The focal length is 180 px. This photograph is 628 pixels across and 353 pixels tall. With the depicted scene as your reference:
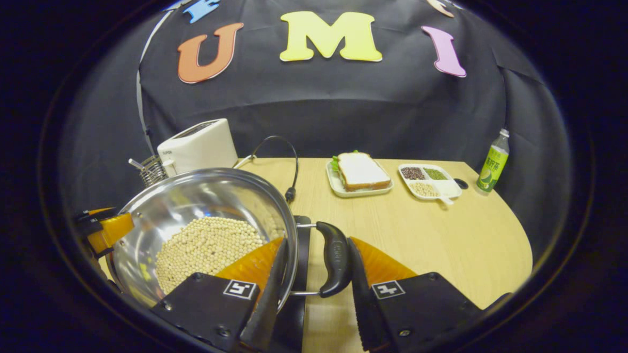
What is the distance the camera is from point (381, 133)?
1.928 feet

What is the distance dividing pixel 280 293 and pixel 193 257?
16.6 centimetres

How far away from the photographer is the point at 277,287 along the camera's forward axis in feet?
0.263

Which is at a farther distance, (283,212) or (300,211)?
(300,211)

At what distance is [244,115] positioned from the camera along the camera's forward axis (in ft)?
1.841

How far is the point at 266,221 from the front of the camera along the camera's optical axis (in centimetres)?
20.1

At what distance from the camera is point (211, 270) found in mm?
152

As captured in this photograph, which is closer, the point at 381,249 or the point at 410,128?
the point at 381,249

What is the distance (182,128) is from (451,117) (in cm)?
113.1

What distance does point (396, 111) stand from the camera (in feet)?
1.750

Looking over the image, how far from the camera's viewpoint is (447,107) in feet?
1.590

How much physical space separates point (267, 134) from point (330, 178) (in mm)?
343

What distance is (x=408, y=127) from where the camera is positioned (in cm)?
56.2

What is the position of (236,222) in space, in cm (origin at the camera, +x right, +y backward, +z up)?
(-11.2, -22.4, -7.5)

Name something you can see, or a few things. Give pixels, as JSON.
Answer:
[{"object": "dark induction cooktop", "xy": [302, 235]}]

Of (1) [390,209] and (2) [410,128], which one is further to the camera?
(2) [410,128]

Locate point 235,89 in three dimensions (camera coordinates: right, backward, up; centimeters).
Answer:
(-28.5, -50.1, 35.9)

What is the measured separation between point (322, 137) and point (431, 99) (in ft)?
1.568
